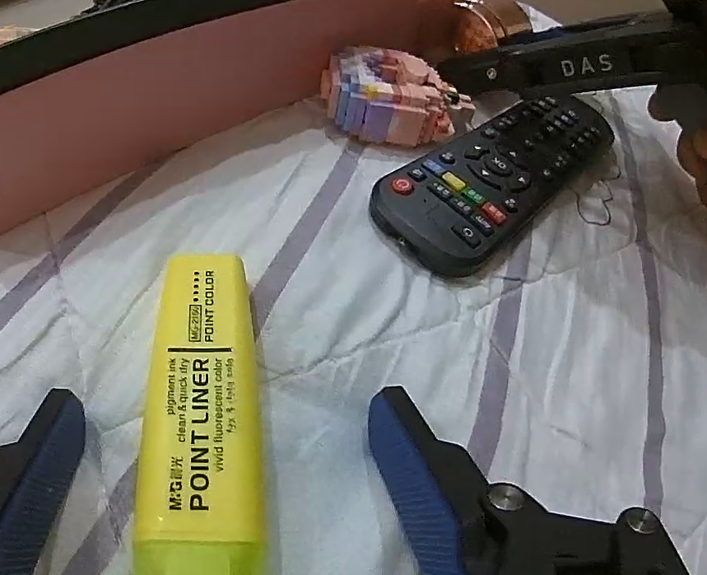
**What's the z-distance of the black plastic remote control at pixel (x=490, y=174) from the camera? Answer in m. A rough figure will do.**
0.17 m or so.

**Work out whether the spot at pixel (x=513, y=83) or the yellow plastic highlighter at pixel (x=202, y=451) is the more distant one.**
The spot at pixel (x=513, y=83) is more distant.

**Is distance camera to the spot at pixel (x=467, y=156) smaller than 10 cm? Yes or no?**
no

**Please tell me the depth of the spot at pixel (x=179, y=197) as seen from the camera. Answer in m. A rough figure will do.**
0.15 m from the camera.

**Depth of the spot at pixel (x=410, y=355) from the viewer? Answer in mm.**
Roughly 132 mm.

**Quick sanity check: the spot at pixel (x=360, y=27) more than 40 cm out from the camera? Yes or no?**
no

